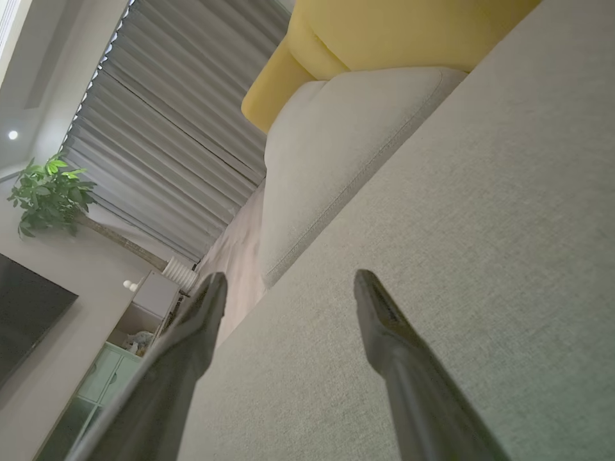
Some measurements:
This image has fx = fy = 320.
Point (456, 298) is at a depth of 0.20 metres.
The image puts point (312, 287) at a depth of 0.35 metres.
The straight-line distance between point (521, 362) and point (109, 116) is 4.14 metres.
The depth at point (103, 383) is 1.91 metres.
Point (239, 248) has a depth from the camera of 2.65 metres.
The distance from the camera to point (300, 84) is 2.62 metres.
